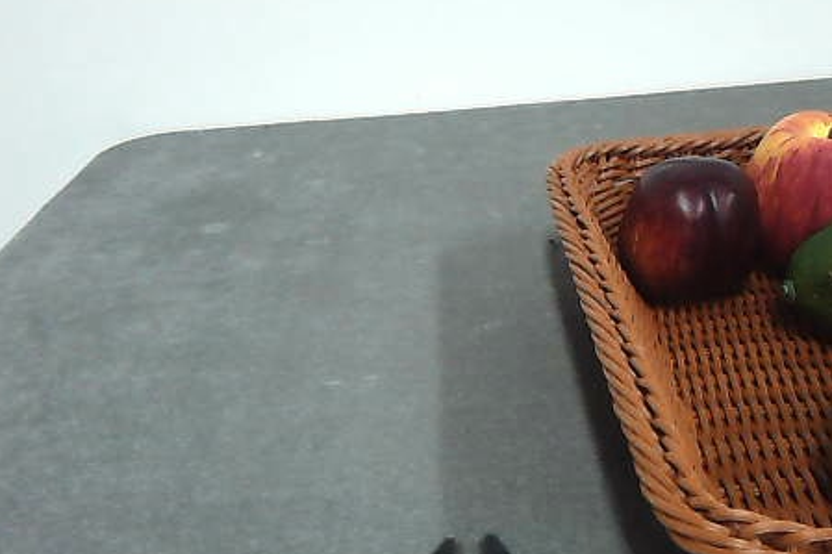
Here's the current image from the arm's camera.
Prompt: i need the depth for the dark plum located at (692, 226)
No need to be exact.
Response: Approximately 35 centimetres.

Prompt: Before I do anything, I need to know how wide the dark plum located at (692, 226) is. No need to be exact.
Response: 6 centimetres or so.

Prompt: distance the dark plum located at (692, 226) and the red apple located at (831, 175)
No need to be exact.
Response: My estimate is 6 centimetres.

